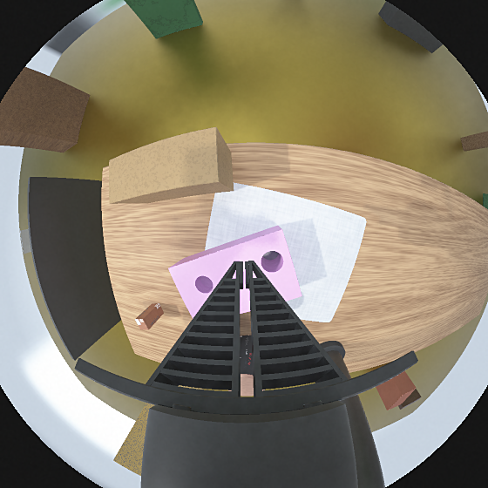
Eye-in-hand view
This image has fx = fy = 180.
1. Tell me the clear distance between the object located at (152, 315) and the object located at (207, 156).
Approx. 208 millimetres
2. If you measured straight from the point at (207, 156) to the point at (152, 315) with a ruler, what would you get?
Approx. 306 millimetres
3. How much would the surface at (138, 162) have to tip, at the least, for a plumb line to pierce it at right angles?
Approx. 0 deg
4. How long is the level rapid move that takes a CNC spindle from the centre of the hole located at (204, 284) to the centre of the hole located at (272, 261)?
Approx. 103 millimetres
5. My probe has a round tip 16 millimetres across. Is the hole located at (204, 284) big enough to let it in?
Yep
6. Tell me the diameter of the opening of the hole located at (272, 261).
Approx. 30 millimetres
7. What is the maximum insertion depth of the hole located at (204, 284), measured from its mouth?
Approx. 23 millimetres
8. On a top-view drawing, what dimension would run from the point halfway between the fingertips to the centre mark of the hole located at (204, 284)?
Approx. 103 millimetres
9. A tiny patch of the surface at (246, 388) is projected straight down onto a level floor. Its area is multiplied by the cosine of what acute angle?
Approx. 0 deg
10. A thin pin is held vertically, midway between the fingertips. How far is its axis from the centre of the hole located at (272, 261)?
Approx. 44 millimetres
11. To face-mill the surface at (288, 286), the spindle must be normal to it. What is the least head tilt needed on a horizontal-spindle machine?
Approx. 90 deg
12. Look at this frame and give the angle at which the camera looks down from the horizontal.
Approx. 77 deg
